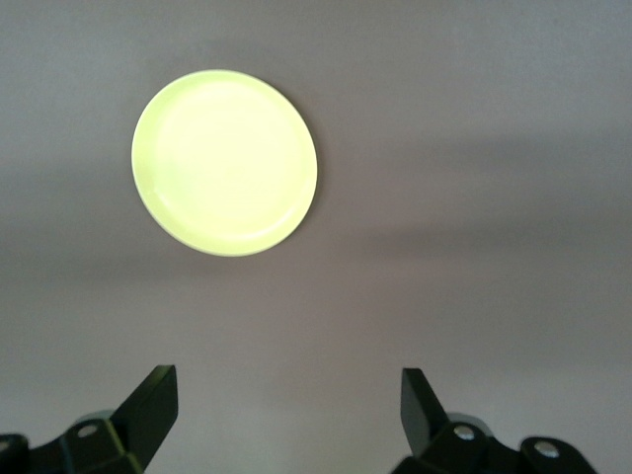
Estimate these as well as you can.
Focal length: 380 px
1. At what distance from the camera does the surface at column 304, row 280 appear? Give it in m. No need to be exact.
0.45 m
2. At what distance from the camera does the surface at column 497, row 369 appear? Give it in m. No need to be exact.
0.49 m
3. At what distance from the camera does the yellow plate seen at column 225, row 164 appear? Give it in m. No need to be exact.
0.39 m
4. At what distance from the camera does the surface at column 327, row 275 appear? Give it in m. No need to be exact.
0.44 m
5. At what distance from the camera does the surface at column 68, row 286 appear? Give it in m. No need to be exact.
0.45 m
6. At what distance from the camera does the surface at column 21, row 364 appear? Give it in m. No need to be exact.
0.49 m
